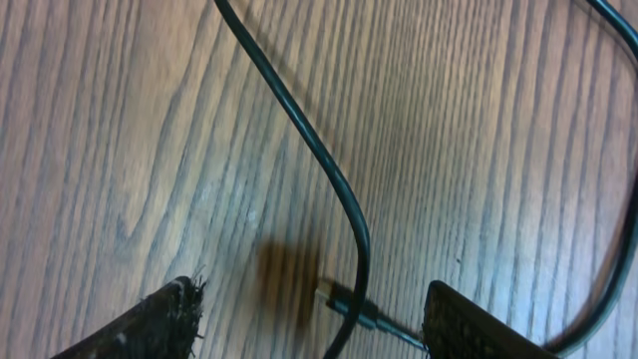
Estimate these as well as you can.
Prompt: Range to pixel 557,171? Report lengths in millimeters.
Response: The distance from the camera to pixel 557,171 is 147 mm.

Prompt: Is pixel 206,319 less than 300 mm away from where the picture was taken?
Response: Yes.

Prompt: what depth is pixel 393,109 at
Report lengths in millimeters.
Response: The estimated depth of pixel 393,109 from the camera is 150 mm.

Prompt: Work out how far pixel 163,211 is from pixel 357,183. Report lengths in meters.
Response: Measured point to point, pixel 163,211 and pixel 357,183 are 0.090 m apart.

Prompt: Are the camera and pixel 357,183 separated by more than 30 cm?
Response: No.

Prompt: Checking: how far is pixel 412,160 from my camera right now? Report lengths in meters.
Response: Seen from the camera, pixel 412,160 lies at a depth of 0.148 m.

